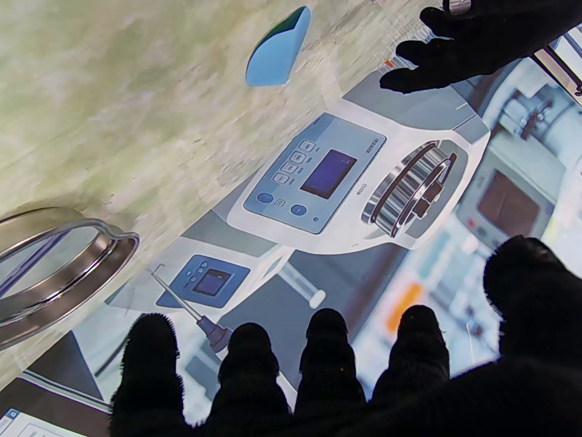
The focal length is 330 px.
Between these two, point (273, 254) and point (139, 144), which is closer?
point (139, 144)

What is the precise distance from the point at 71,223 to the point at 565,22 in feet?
1.225

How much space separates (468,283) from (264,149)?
539 mm

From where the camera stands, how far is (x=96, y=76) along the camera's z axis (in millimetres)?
159

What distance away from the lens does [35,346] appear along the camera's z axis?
41.0 cm

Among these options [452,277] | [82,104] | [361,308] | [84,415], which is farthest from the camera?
[452,277]

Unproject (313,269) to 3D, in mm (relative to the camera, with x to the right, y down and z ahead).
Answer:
(44, 97, 635)

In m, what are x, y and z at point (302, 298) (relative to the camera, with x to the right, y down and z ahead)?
(0.022, 0.147, 0.612)

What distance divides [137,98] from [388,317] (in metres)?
0.585

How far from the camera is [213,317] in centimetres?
57.4

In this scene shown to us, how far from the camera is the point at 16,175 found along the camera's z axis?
0.556 feet

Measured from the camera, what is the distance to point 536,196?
2.853 feet

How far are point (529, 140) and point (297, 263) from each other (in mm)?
840

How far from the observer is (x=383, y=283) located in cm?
65.8

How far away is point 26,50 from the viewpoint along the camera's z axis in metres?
0.125

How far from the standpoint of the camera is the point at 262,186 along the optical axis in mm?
673
